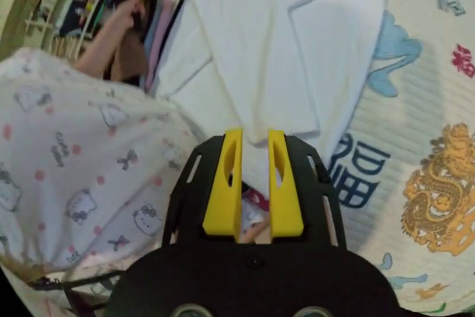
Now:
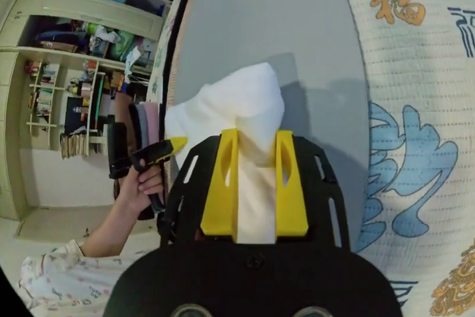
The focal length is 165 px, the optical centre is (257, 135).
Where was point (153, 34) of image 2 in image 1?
out of view
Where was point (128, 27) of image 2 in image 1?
out of view
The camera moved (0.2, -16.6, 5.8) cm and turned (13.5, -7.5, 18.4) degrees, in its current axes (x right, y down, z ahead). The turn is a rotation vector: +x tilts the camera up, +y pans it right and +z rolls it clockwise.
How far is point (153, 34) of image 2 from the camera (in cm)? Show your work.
Match in image 1: out of view, so can't triangulate
Depth by eye ≈ 192.2 cm
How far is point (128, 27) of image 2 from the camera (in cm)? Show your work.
Match in image 1: out of view, so can't triangulate
Depth by eye ≈ 158.9 cm
